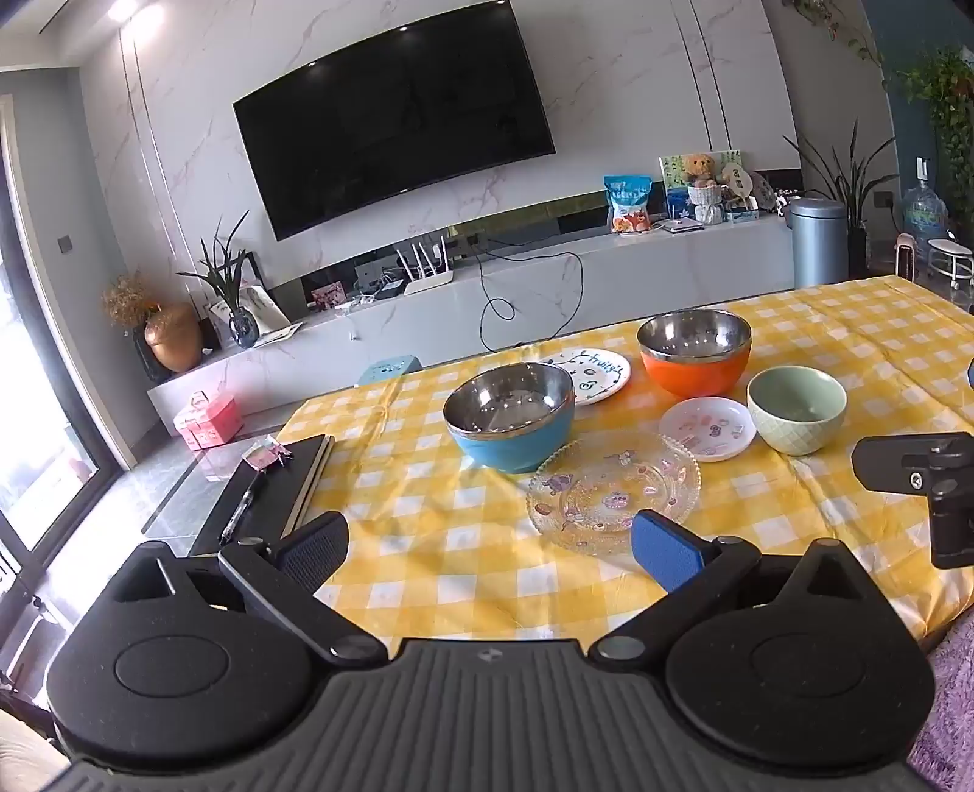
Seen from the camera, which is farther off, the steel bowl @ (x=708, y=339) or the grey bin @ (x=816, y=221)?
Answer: The grey bin is farther.
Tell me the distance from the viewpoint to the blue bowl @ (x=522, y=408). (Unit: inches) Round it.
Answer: 17 in, roughly.
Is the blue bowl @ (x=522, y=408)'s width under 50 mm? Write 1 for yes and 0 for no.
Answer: 0
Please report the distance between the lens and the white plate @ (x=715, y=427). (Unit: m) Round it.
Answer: The camera is 0.39 m from the white plate @ (x=715, y=427).
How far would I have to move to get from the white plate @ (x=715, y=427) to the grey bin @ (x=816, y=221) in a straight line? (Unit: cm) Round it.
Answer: Around 139 cm.
